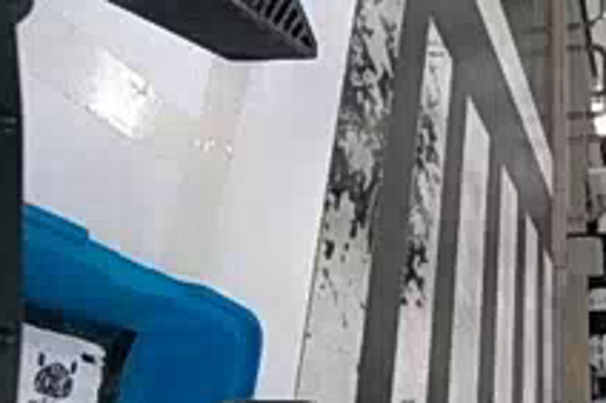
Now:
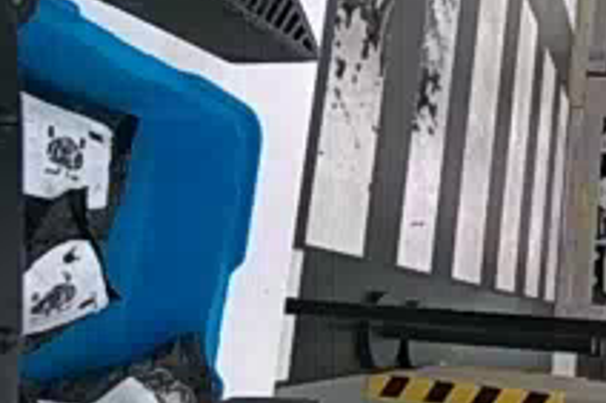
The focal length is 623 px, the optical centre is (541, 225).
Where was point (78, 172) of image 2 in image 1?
[65, 400]
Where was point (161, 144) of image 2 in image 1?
[155, 357]
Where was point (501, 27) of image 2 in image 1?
[483, 198]
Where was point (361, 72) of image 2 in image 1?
[349, 252]
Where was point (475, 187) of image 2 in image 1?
[465, 357]
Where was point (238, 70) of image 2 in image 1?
[238, 270]
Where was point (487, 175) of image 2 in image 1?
[476, 344]
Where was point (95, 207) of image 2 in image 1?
out of view
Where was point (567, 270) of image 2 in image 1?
out of view
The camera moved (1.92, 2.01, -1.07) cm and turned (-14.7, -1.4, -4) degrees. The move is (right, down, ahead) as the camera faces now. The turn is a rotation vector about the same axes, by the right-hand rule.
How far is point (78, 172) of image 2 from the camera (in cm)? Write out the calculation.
In image 1: (65, 400)
Lens distortion: too large to triangulate
Depth by eye ≈ 37.7 cm
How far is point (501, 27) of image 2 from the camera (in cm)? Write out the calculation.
In image 1: (483, 198)
Lens distortion: small
Without the rotation = (483, 198) rotated by (14.7, 1.4, 4) degrees = (504, 29)
Shift in x = 504 - 501 = 3 px, too small to triangulate
Depth by eye ≈ 402.2 cm
